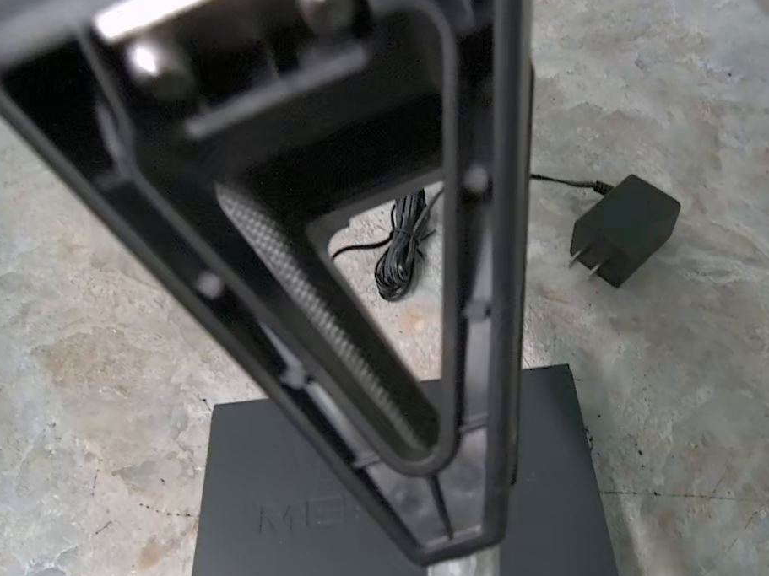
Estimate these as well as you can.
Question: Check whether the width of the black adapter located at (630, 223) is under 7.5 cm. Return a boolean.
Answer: True

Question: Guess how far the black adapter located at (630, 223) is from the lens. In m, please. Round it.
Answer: 0.30 m

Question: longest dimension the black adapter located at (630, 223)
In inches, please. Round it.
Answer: 2 in

